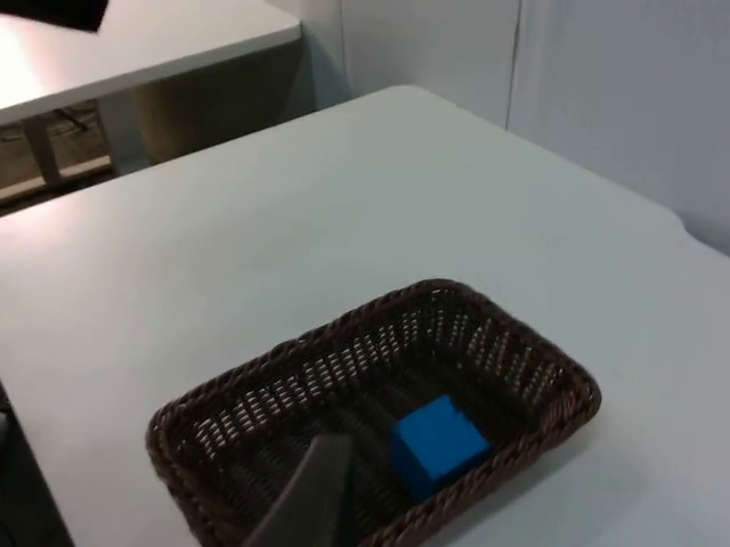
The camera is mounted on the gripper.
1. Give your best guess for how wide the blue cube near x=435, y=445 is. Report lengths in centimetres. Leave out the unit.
6.4
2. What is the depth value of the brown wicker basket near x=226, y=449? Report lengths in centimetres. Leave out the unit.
53.1
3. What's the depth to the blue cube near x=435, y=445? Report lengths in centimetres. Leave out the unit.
47.2
